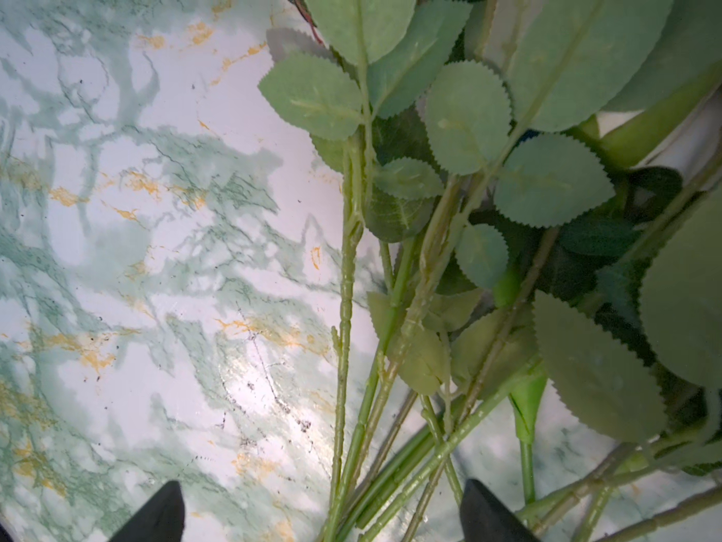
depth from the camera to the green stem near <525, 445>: 173mm
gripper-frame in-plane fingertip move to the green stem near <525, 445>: right 105mm; down 49mm
